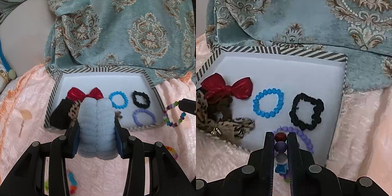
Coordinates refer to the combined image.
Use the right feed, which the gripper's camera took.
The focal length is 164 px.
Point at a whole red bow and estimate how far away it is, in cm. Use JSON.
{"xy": [228, 88], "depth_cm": 31.8}
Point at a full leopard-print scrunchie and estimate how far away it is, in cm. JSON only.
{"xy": [225, 122], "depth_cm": 27.5}
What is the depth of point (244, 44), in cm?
43.7
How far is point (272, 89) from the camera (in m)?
0.32
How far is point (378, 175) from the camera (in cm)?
17.2
